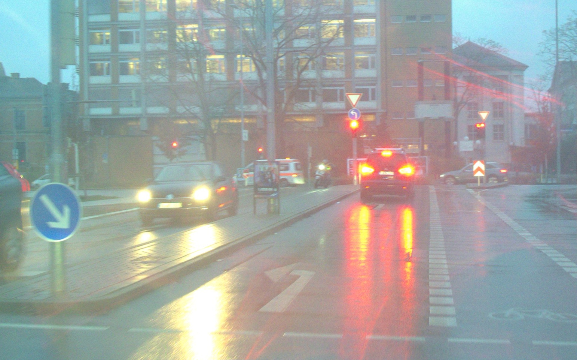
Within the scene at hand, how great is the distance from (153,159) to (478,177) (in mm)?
41123

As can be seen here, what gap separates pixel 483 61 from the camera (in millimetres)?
49882

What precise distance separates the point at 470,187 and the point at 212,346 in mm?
41021

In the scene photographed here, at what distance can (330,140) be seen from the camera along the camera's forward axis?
51.3m

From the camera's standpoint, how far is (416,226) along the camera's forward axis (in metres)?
50.8

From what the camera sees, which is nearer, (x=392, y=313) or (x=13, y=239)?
(x=13, y=239)

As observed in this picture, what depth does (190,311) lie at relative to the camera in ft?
34.0

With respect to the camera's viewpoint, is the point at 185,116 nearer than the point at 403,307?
Yes

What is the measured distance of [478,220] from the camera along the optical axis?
50184 millimetres

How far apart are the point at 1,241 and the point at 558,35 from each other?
117ft

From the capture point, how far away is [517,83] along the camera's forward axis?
42956 millimetres

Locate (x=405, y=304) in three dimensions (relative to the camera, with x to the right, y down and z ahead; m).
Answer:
(5.85, 6.26, 50.65)

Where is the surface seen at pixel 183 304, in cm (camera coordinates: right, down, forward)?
(-105, 129, 1047)

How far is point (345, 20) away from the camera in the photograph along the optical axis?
5087 cm

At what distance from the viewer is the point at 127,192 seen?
411 inches

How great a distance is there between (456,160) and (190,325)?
41.1 metres

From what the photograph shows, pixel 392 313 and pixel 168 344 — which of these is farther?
pixel 392 313

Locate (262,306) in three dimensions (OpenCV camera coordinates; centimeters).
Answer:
(-24, 131, 1043)

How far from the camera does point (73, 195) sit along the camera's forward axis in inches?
408

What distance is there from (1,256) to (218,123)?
2542 millimetres

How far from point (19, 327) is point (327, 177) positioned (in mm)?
41394
